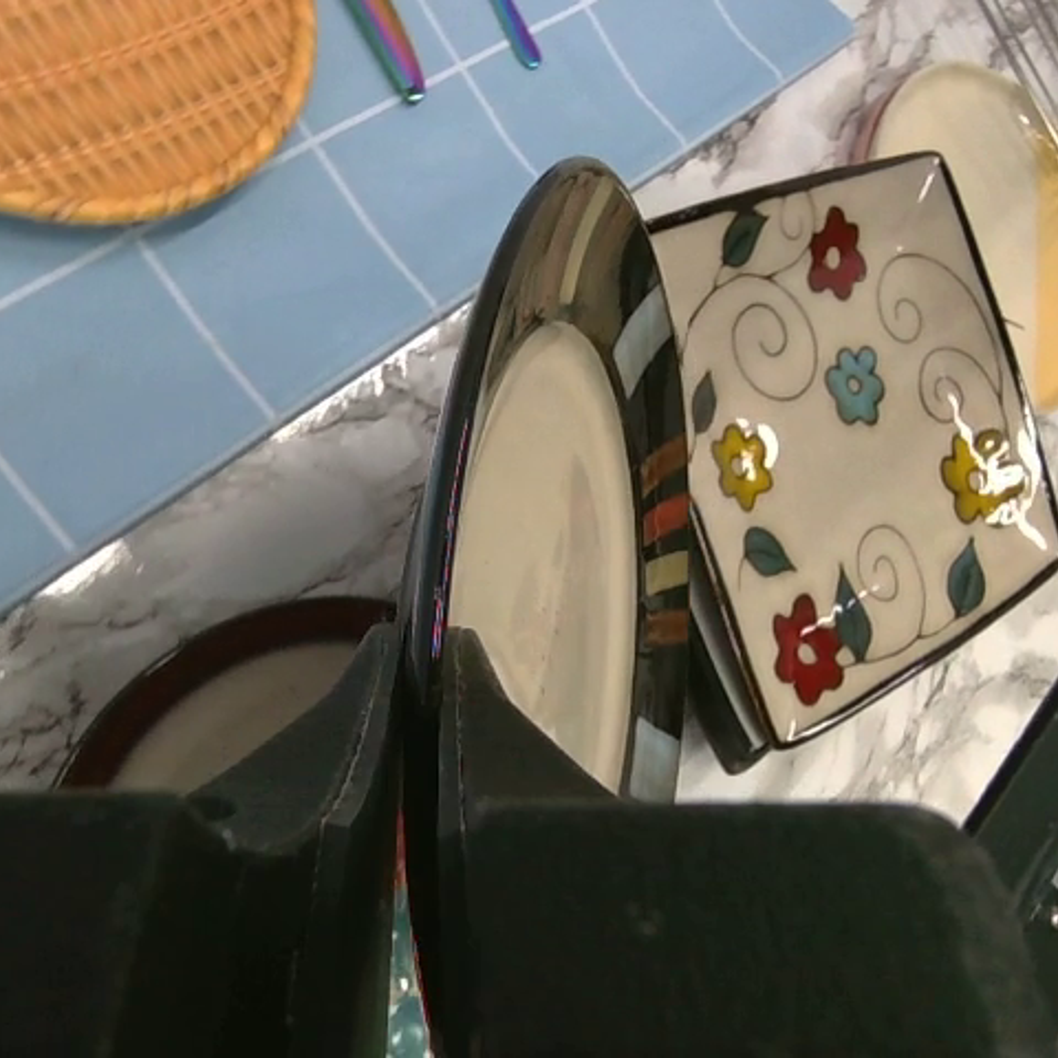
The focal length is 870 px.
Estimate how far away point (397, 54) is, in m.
0.349
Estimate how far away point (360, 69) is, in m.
0.348
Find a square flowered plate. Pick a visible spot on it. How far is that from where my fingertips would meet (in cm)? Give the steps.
Where the fingertips would meet: at (427, 648), depth ≈ 14.9 cm
Square flowered plate: at (878, 512), depth ≈ 38.1 cm
Ahead = object depth - fingertip depth = 38.1 - 14.9 = 23.2 cm
Right of the fingertips ≈ 19.0 cm
Down from the fingertips ≈ -3.1 cm
Distance = sqrt(ahead^2 + right^2 + down^2) = sqrt(23.2^2 + 19.0^2 + (-3.1)^2) = 30.1 cm
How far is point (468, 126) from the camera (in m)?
0.367
